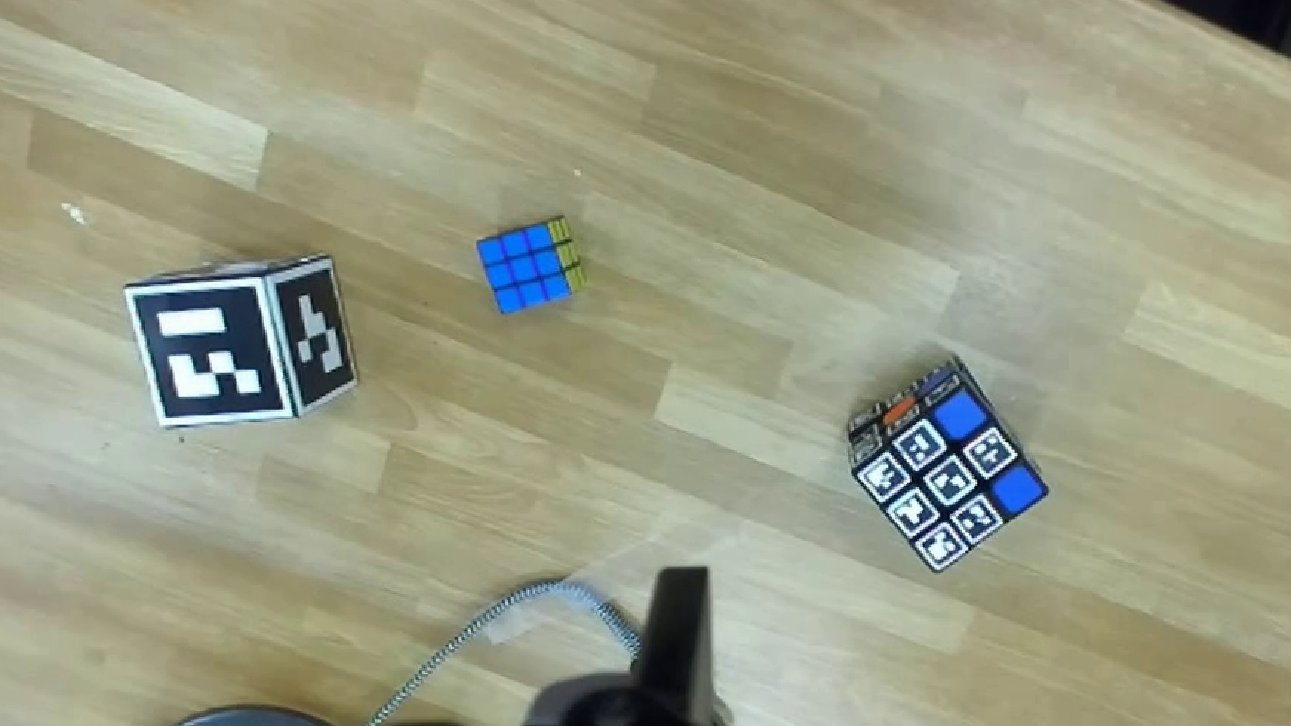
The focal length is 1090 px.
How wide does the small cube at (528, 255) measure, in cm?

About 3.6 cm across.

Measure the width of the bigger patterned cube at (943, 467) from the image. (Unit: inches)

That'd be about 2.2 in.

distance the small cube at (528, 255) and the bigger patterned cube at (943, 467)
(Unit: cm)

Estimated: 17.7 cm.

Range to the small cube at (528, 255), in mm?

About 415 mm from the camera.

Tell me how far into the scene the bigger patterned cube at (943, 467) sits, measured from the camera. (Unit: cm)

Somewhere near 40.9 cm.

